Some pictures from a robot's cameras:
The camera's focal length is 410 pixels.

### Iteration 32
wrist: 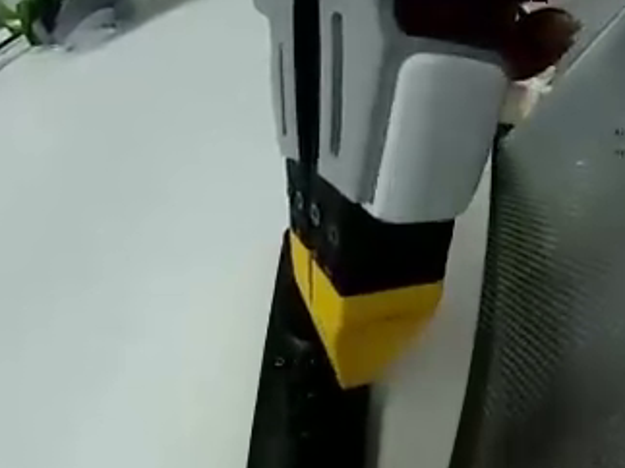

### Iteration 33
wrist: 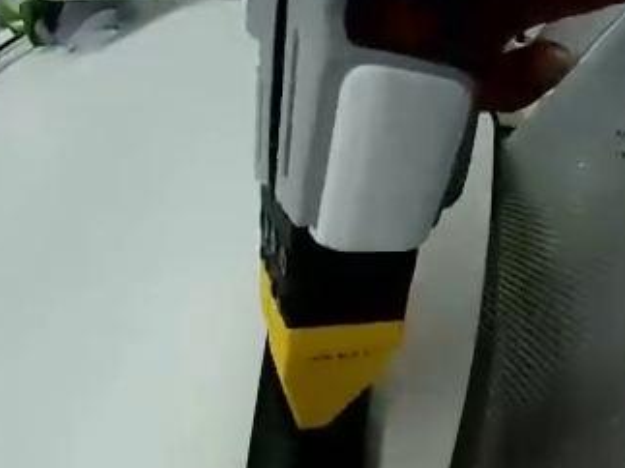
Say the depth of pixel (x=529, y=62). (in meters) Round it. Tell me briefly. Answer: The photo places pixel (x=529, y=62) at a depth of 0.08 metres.
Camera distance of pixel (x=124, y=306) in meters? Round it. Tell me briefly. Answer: Pixel (x=124, y=306) is at a depth of 0.17 metres.
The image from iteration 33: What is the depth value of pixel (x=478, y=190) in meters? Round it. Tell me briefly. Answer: The range from the camera to pixel (x=478, y=190) is 0.22 metres.
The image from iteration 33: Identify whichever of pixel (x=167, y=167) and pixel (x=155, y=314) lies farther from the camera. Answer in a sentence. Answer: Of pixel (x=167, y=167) and pixel (x=155, y=314), the more distant from the viewpoint is pixel (x=167, y=167).
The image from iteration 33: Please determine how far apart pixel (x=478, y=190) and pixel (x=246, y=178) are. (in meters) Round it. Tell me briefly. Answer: The distance from pixel (x=478, y=190) to pixel (x=246, y=178) is 0.13 metres.
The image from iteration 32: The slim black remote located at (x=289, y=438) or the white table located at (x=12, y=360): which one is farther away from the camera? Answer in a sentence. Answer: Comparing the white table located at (x=12, y=360) and the slim black remote located at (x=289, y=438), the more distant object is the white table.
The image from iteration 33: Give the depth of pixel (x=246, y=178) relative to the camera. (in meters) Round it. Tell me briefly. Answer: Pixel (x=246, y=178) appears at a camera distance of 0.22 metres.
